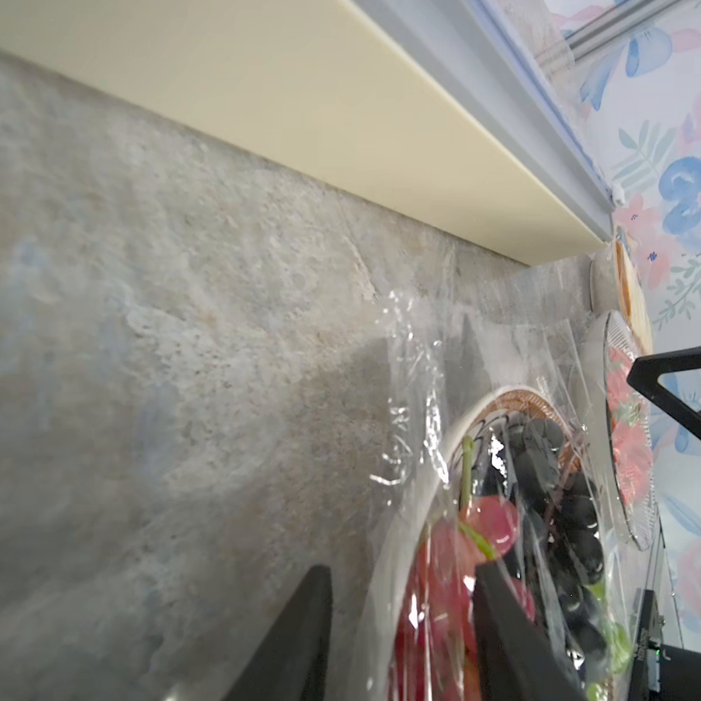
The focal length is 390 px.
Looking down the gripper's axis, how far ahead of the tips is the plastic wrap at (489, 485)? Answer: About 0.038m
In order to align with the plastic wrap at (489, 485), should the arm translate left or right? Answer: Right
